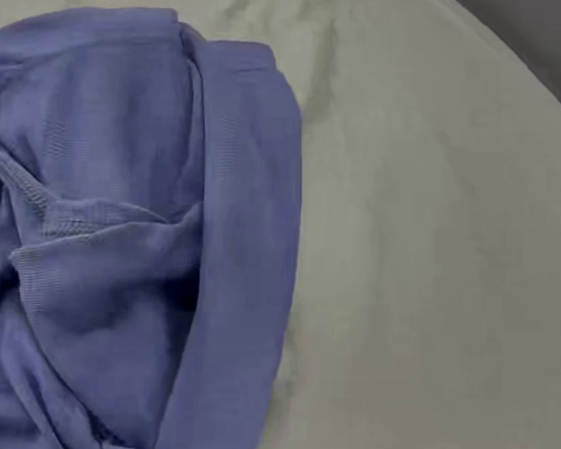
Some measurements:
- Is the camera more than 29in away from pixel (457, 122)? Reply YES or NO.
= NO
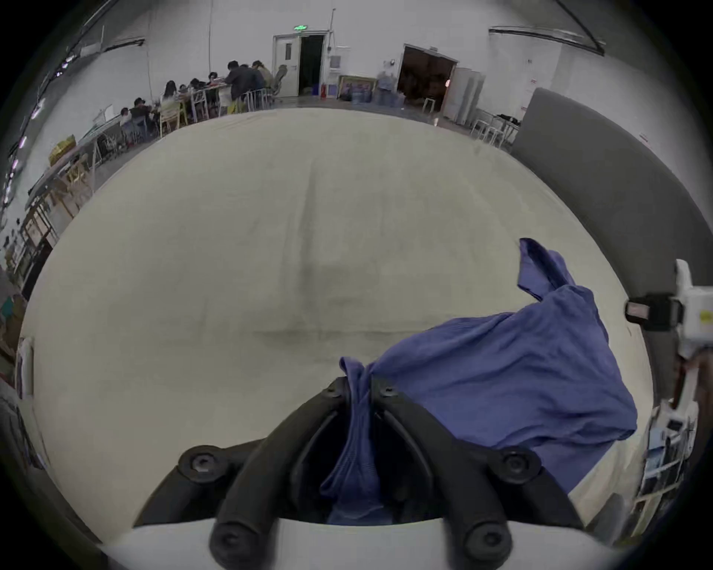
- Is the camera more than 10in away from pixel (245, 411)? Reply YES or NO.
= NO
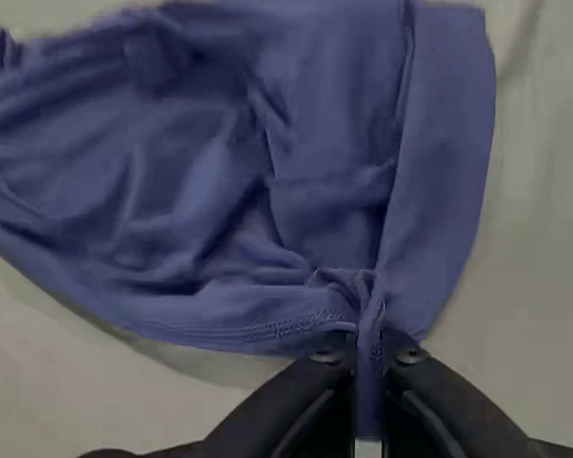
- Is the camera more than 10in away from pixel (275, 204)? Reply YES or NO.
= NO
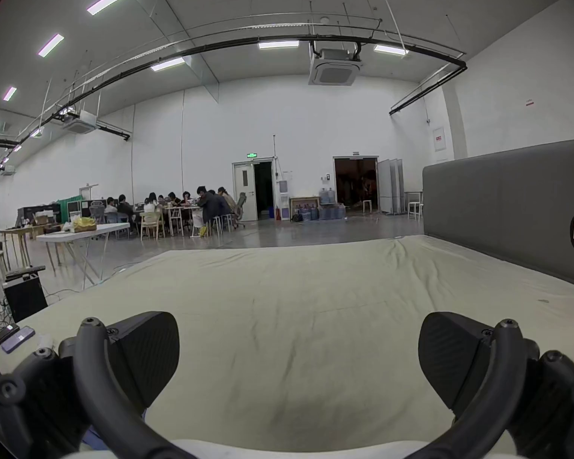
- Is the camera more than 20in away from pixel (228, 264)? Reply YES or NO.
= YES
